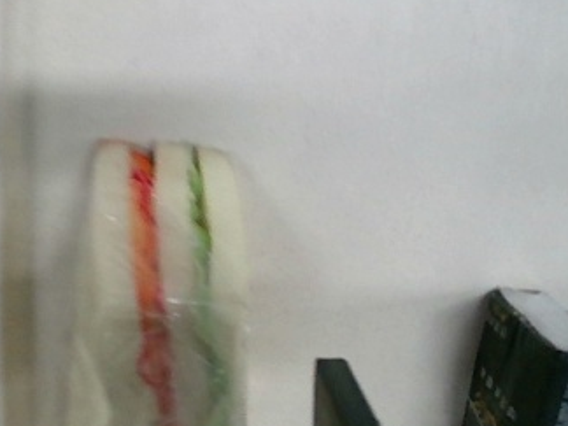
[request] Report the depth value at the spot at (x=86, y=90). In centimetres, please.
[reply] Roughly 24.1 cm from the viewpoint.
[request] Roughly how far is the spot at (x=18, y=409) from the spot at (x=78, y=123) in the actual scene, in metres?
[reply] I get 0.116 m.
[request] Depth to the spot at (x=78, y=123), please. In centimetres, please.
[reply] About 24.3 cm.
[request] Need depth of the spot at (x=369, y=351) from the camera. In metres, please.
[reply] Roughly 0.283 m from the viewpoint.
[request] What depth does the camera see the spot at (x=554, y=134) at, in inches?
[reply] It's 10.7 in away.
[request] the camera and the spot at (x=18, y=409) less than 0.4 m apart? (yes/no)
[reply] yes
